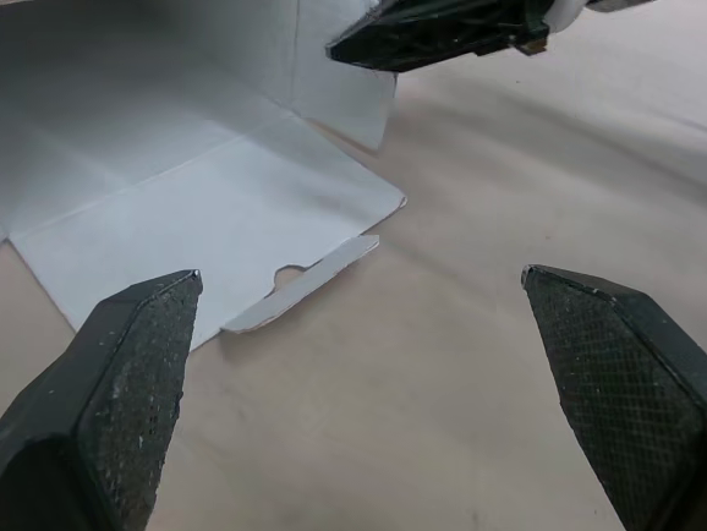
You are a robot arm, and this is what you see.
point column 377, row 256 range from camera (millimetres): 202
distant one of point column 374, row 234, point column 635, row 102: point column 635, row 102
point column 162, row 300 z-depth (millimetres): 80
point column 488, row 25 / point column 635, row 102 distance (millimetres): 208
